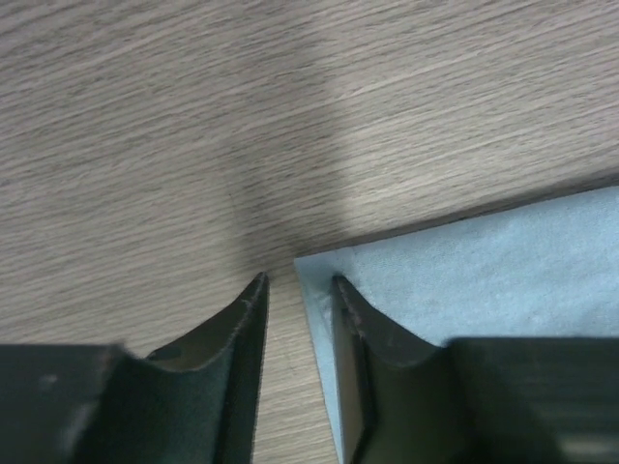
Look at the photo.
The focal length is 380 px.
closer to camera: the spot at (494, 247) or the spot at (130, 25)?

The spot at (130, 25).

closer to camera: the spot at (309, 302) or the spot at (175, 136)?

The spot at (175, 136).

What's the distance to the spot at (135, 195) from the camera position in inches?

5.5 inches.

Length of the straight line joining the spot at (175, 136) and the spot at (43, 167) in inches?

2.0 inches.

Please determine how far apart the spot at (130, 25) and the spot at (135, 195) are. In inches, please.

2.2 inches.

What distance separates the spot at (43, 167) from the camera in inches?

5.3 inches.

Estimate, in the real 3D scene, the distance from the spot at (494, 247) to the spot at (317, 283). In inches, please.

2.8 inches.

